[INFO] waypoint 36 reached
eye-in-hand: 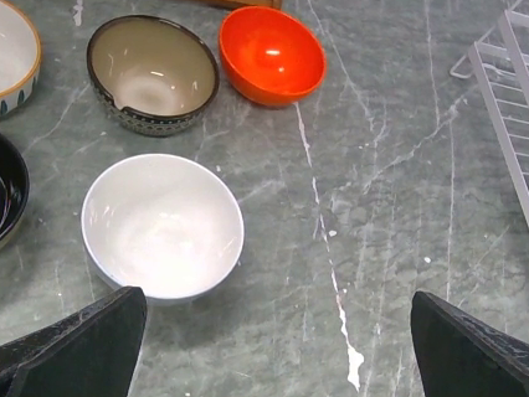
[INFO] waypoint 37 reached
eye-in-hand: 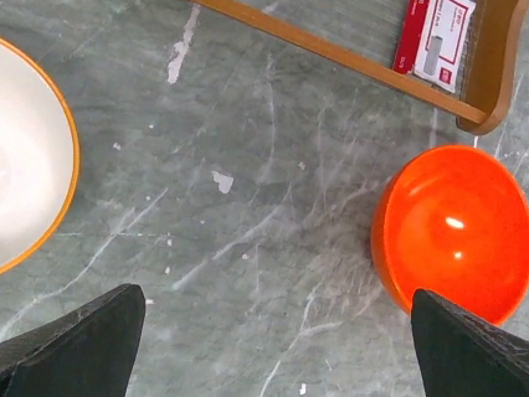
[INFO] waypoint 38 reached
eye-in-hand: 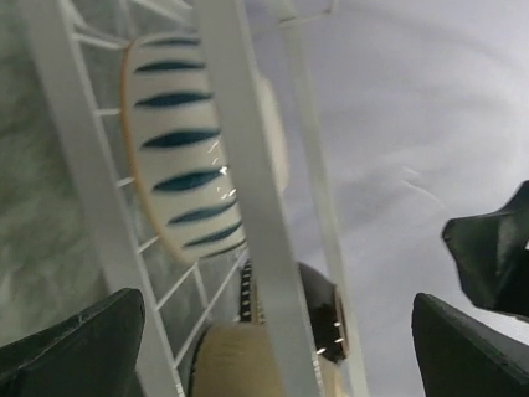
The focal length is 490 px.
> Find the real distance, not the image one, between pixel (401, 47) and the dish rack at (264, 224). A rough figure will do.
0.36 meters
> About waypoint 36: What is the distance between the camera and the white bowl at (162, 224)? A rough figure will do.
0.41 meters
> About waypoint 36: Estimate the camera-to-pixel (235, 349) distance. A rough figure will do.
0.39 meters
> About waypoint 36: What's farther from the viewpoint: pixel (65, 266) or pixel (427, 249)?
Pixel (427, 249)
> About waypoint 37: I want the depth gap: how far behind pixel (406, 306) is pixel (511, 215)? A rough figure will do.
0.04 meters
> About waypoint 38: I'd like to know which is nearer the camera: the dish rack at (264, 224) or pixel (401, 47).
The dish rack at (264, 224)
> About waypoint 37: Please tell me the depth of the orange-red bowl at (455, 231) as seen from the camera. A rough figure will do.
0.31 meters
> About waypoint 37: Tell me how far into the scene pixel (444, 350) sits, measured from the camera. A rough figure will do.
0.12 meters
